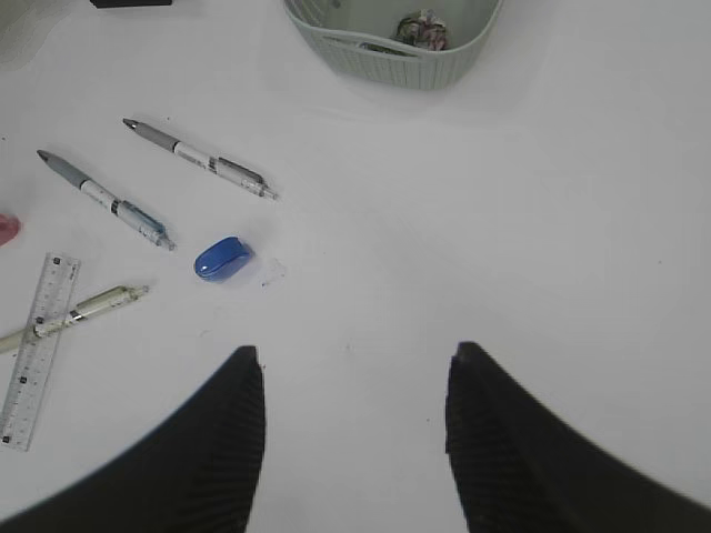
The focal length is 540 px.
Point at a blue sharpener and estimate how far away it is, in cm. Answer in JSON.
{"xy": [223, 255], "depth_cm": 41.1}
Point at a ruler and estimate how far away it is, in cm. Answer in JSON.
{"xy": [31, 355], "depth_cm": 44.8}
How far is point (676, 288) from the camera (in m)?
0.40
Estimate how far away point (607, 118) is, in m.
0.42
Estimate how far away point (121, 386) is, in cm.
44.0
